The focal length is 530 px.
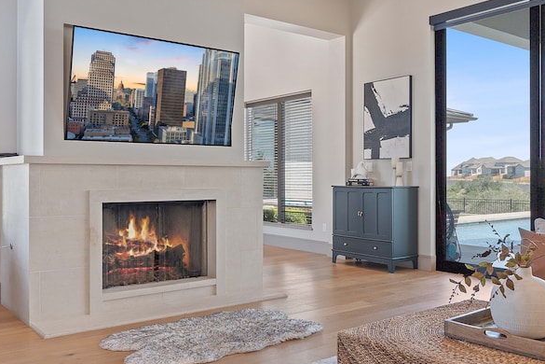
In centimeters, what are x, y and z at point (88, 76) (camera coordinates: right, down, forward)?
(-135, -77, 386)

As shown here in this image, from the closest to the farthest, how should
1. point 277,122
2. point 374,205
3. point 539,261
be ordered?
point 539,261 < point 374,205 < point 277,122

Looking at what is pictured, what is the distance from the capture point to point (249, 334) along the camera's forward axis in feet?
11.0

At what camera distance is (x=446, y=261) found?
5.74 meters

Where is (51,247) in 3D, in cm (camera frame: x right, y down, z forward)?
(-152, 45, 364)

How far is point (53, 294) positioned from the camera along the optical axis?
3641mm

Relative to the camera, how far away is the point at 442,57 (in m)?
5.76

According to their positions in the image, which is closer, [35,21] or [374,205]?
[35,21]

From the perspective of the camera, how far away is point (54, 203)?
3656 mm

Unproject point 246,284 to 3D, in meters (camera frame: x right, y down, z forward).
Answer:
(-0.22, 0.87, 4.53)

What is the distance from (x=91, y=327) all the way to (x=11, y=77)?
7.19 ft

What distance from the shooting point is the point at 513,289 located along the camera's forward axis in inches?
74.7

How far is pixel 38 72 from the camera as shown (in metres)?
3.86

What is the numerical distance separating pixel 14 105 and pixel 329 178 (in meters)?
3.94

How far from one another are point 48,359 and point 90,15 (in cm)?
246

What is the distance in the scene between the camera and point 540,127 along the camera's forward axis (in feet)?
16.3

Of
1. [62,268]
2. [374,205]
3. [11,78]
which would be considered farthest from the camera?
[374,205]

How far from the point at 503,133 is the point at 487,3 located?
4.37 feet

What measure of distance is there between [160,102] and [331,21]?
10.4 feet

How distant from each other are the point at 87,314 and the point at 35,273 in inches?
18.2

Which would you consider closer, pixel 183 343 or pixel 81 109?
pixel 183 343

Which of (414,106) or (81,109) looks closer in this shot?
(81,109)

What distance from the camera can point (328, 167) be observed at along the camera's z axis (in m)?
6.98
